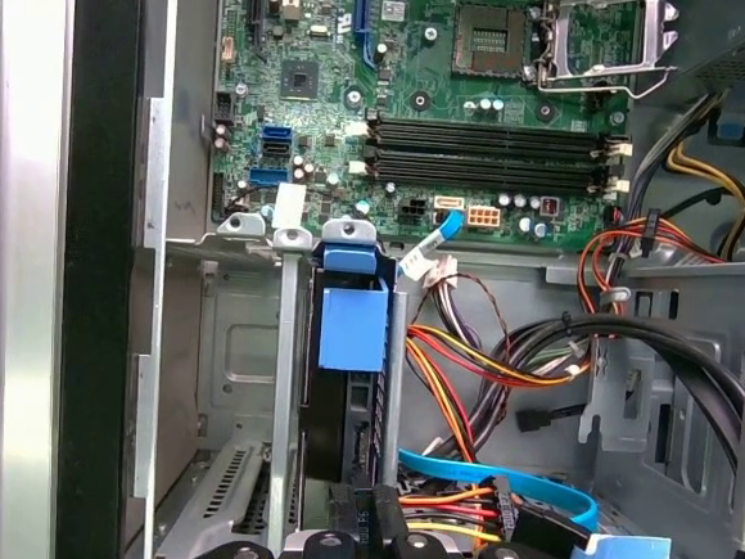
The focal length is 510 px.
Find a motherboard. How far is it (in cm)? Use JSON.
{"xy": [398, 104], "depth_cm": 29.8}
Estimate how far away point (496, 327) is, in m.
0.318
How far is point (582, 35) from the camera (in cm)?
29.7
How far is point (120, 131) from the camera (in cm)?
14.3
